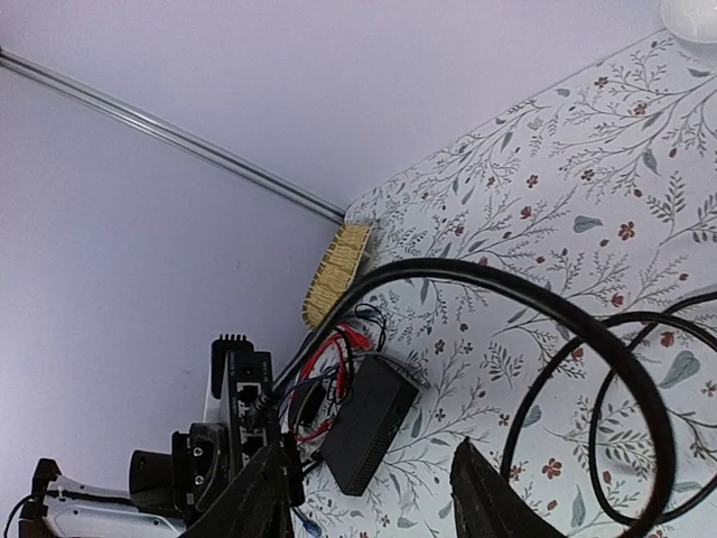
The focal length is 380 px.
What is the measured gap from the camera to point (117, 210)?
65.5cm

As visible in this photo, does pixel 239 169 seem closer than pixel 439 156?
No

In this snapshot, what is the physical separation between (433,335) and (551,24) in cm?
38.7

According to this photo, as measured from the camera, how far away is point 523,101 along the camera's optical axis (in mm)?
449

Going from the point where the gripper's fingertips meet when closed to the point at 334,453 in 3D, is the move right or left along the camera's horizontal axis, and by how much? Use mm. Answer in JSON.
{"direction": "left", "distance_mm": 36}

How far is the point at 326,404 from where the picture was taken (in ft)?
1.897

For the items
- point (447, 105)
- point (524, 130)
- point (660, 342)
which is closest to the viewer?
point (660, 342)

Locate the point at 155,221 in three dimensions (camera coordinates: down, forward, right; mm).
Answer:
(-93, 695, -416)

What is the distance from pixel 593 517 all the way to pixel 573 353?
0.431 ft

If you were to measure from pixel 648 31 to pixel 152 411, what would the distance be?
0.966 meters

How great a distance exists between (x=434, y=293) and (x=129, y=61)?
664 millimetres

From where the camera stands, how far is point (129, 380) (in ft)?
2.035

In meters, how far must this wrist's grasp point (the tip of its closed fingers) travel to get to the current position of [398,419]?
0.345

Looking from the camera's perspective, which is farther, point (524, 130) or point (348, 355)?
point (348, 355)

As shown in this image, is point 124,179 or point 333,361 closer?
point 333,361

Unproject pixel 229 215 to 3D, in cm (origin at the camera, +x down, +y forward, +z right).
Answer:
(-10.9, 77.9, -28.0)

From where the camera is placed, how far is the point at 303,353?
0.147 m

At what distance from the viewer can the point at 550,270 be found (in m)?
0.325

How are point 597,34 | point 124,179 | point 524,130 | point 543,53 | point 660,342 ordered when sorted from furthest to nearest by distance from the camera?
point 124,179 → point 524,130 → point 543,53 → point 597,34 → point 660,342

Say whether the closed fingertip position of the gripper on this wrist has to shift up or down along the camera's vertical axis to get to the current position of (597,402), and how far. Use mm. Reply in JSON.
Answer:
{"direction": "down", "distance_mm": 46}

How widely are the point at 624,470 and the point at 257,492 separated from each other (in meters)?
0.253

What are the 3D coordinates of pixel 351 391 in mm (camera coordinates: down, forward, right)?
(166, 490, -12)

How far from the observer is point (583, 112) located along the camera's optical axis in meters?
0.348

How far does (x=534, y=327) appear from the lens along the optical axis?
1.039 ft

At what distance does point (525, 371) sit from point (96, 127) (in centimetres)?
87.9

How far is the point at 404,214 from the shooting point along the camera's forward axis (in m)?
0.615

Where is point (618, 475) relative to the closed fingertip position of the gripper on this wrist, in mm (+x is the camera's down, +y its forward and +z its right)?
(91, 100, 177)
